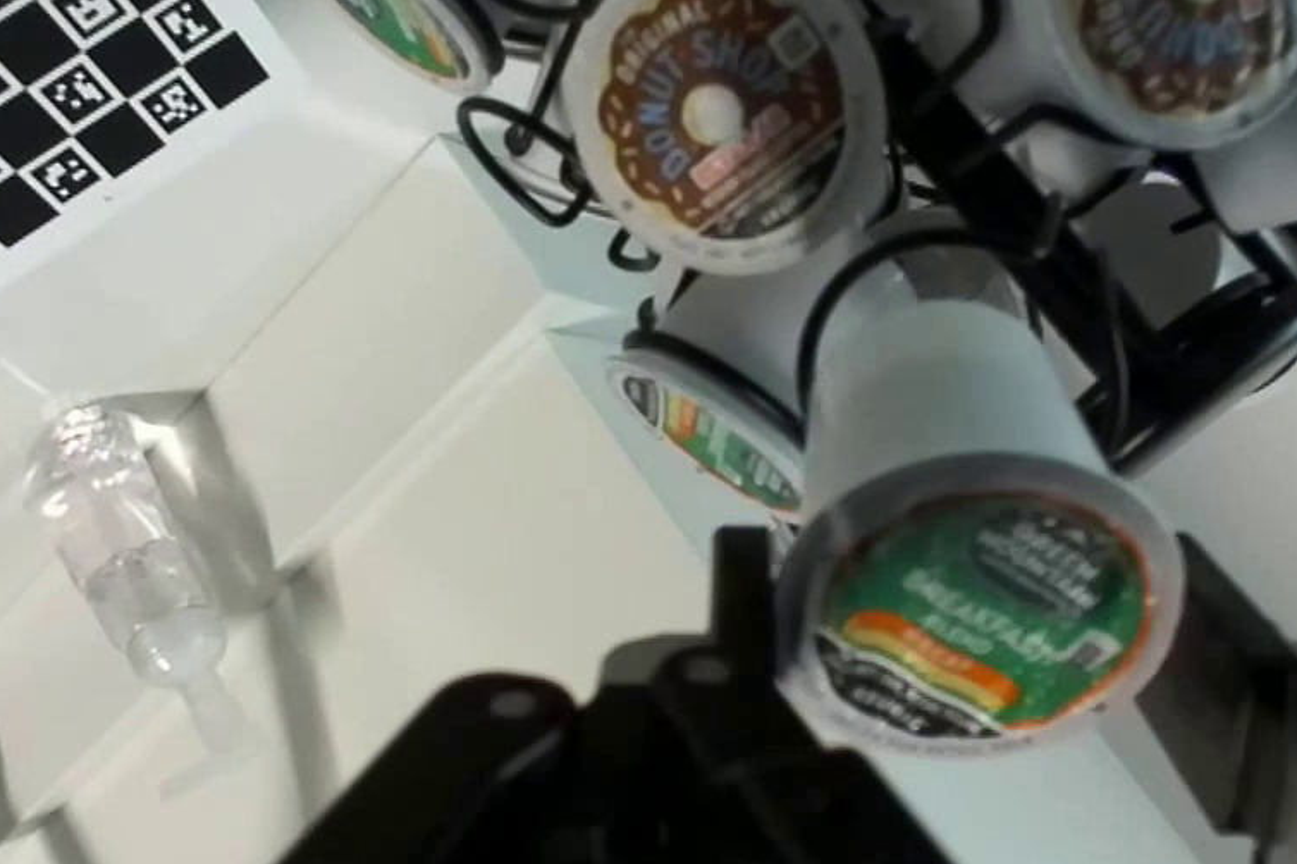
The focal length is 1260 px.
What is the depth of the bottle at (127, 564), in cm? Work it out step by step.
Actual size ≈ 18.5 cm
Edge pixels: (58, 418), (224, 770)
Size in pixels = √((224 − 58)² + (770 − 418)²) = 389 px
Distance = focal length × actual size ÷ size in pixels = 1260 × 18.5 ÷ 389 = 59.9 cm
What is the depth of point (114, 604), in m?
0.58
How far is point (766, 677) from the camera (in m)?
0.12
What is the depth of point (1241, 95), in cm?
17.8
